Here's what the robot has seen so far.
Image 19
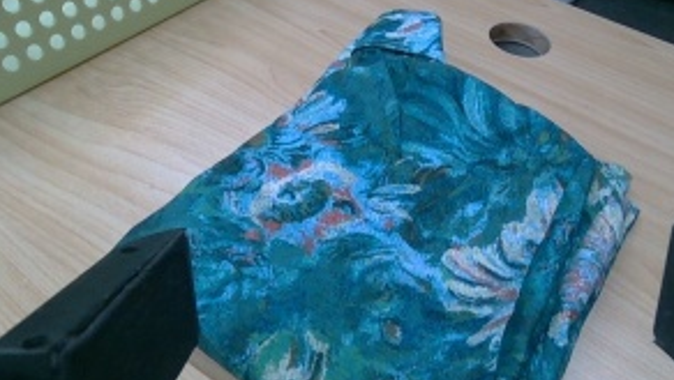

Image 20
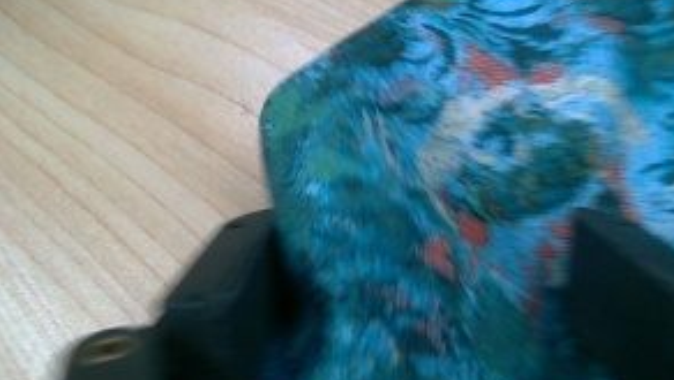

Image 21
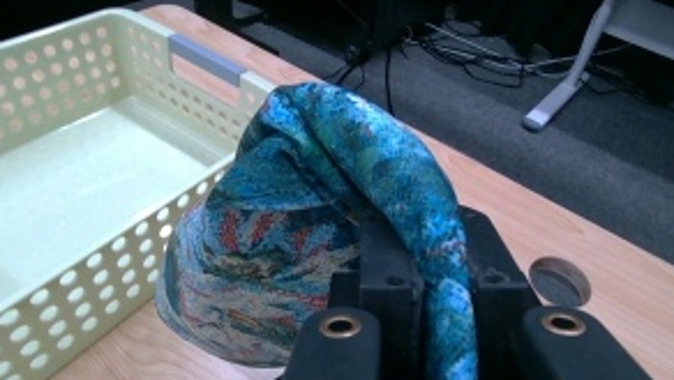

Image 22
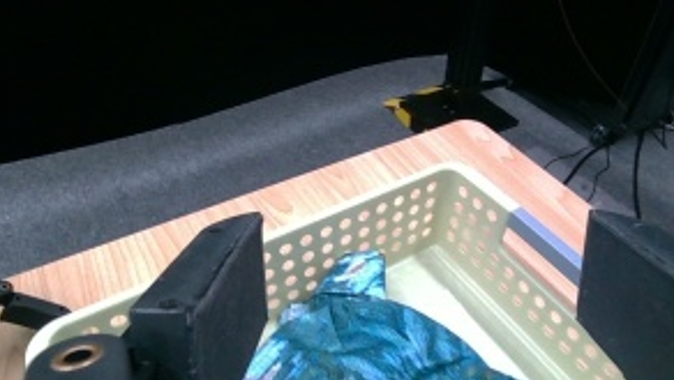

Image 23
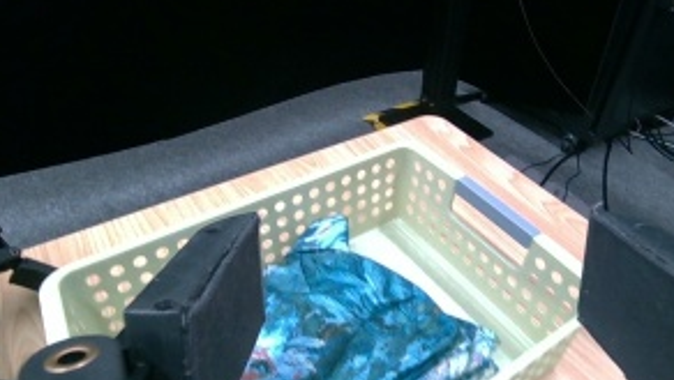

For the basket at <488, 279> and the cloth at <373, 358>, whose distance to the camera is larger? The basket.
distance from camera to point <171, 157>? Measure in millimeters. About 1606 millimeters.
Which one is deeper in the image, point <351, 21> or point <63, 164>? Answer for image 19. Point <351, 21>.
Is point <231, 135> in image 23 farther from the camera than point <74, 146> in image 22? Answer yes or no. Yes.
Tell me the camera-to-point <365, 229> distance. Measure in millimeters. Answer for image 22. About 357 millimeters.
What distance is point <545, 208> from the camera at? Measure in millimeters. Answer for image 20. About 95 millimeters.
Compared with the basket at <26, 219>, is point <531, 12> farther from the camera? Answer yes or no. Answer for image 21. Yes.
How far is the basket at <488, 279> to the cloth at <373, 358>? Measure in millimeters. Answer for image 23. About 124 millimeters.
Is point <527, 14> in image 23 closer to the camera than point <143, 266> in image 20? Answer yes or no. No.
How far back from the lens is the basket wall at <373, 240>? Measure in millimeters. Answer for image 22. About 368 millimeters.
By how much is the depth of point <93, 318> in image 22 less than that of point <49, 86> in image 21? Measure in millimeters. 145 millimeters.
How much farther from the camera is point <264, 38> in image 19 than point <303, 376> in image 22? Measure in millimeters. 114 millimeters.
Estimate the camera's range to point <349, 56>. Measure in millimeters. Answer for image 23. About 1796 millimeters.
